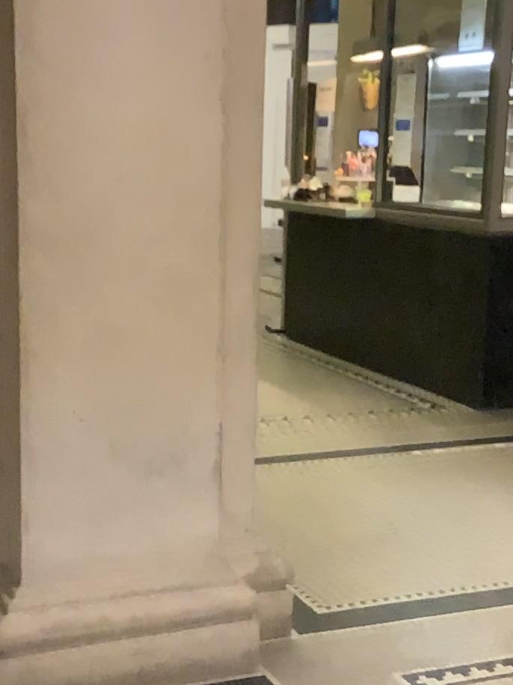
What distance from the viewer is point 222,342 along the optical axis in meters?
3.24

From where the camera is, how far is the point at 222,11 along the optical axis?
3023mm

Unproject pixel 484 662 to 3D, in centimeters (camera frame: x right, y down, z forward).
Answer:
(62, 86, 325)

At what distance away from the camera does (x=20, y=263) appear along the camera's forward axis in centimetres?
286

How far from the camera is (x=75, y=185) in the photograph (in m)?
2.86

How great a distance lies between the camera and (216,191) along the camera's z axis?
3109 millimetres

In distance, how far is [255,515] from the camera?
3700 millimetres

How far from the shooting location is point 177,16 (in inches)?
115

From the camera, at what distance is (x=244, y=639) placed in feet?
10.4

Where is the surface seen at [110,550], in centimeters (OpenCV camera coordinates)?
(-38, 53, 304)

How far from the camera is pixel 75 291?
291cm

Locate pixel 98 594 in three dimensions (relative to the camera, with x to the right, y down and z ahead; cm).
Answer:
(-40, 64, 302)
